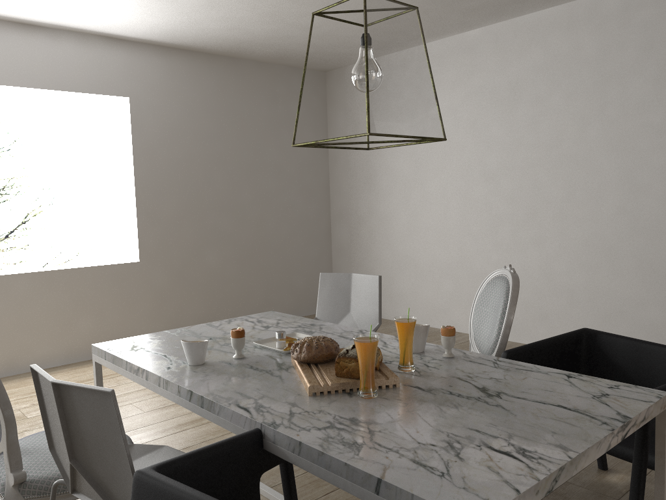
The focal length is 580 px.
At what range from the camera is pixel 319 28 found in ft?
13.9

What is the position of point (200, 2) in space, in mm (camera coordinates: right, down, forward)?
(-828, -1548, 3608)

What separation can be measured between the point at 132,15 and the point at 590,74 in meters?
3.04

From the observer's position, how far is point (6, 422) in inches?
60.4

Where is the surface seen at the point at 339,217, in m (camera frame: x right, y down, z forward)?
(0.07, -0.32, 5.71)

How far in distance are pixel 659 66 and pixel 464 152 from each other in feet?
4.80

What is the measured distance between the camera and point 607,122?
12.2ft

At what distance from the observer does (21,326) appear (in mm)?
3969

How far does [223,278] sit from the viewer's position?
16.5 feet

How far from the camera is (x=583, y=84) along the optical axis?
3819 mm

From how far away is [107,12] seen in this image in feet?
12.2

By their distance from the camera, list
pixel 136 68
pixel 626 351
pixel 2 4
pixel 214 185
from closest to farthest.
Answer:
pixel 626 351
pixel 2 4
pixel 136 68
pixel 214 185

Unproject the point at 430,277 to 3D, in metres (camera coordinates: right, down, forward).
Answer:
(0.83, 0.23, 4.92)

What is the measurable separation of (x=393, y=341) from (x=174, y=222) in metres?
3.01

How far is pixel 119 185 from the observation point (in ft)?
15.7

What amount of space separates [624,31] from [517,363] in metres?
2.78

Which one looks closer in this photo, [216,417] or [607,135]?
[216,417]

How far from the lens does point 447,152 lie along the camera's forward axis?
15.4 ft

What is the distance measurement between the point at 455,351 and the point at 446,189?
2.91m

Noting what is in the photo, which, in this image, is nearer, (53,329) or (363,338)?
(363,338)

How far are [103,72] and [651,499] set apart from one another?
421cm

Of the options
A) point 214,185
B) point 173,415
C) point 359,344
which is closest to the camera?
point 359,344

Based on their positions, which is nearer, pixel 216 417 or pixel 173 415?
pixel 216 417
